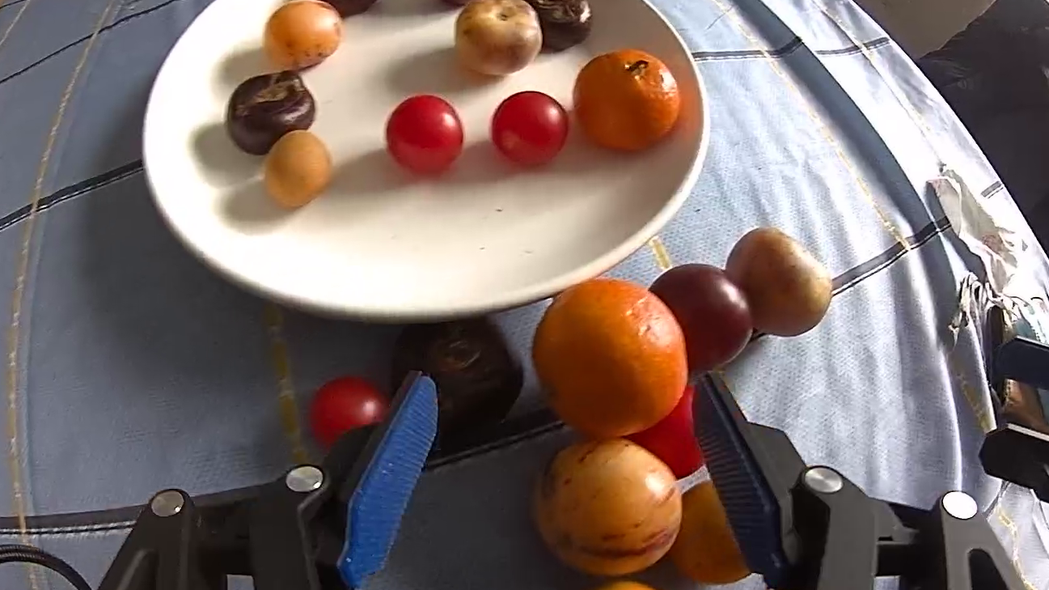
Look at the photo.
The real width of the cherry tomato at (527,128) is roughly 3 cm.
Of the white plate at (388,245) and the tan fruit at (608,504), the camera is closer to the tan fruit.
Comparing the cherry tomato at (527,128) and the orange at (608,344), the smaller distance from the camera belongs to the orange.
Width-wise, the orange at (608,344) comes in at 4 cm.
